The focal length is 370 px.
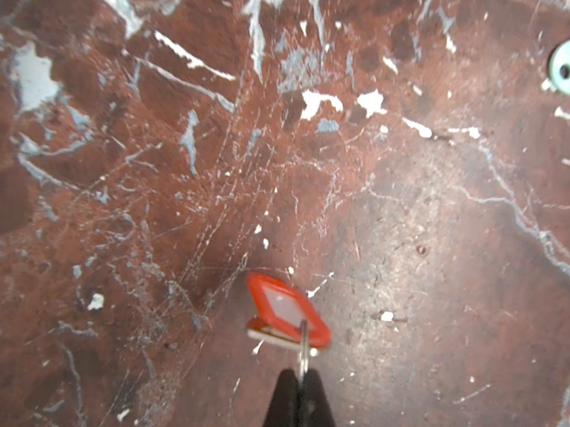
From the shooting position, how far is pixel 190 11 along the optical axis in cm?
13.3

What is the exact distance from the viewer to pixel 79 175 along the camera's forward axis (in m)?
0.14

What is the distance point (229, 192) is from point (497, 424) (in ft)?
0.50

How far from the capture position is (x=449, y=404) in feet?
0.54

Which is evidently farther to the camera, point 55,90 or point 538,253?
point 538,253

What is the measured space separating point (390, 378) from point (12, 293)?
15.0cm

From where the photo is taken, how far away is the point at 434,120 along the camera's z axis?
148mm

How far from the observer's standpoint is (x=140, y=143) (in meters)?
0.14

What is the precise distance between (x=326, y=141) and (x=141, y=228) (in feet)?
0.25

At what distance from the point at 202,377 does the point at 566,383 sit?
16.4 cm

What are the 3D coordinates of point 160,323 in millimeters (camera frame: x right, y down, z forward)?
(-47, 38, 147)

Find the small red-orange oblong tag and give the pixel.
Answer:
(286, 312)

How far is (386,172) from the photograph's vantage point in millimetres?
148

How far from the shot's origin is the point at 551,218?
159 millimetres

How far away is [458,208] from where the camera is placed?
0.15 m

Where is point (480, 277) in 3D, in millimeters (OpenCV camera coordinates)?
(86, 25, 159)

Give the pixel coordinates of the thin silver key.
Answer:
[304,350]

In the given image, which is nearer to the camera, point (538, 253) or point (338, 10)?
point (338, 10)
